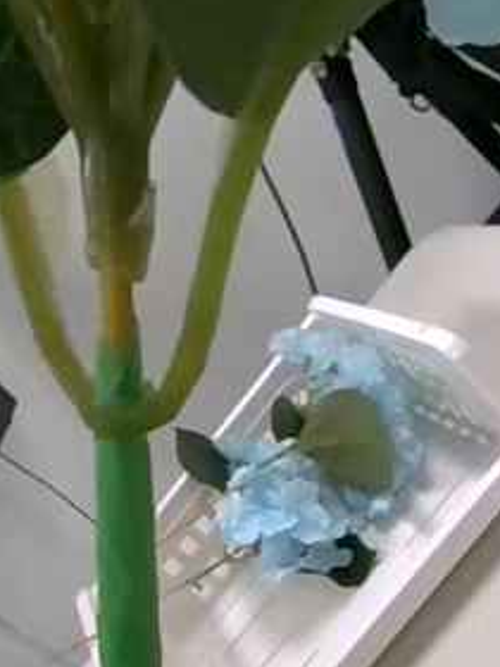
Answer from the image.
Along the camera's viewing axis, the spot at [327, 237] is 2419 millimeters out.
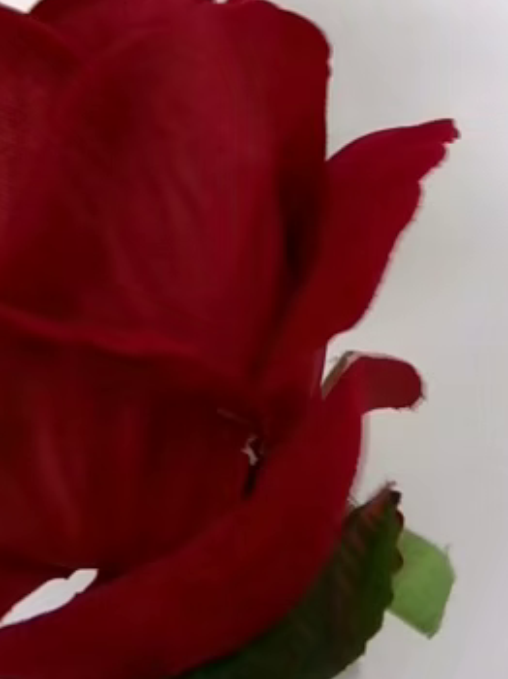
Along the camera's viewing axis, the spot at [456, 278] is 335 millimeters out.
